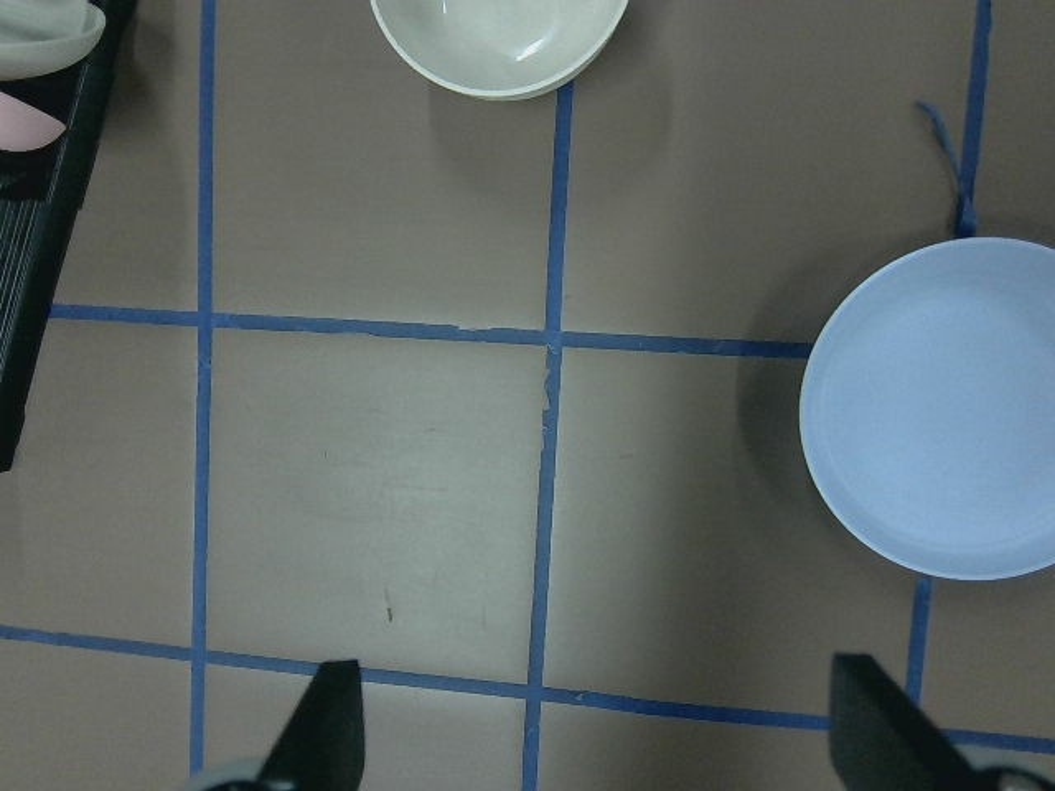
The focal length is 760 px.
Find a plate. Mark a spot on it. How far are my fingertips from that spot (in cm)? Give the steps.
Where the fingertips would meet: pixel (591, 671), depth ≈ 16.0 cm
Plate: pixel (928, 402), depth ≈ 46.8 cm
Ahead = object depth − fingertip depth = 46.8 − 16.0 = 30.8 cm
Right of the fingertips ≈ 23.0 cm
Down from the fingertips ≈ -5.3 cm
Distance = √(ahead² + right² + down²) = √(30.8² + 23.0² + (-5.3)²) = 38.8 cm
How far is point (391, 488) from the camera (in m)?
0.52
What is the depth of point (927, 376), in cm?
46.6
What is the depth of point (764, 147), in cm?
46.7
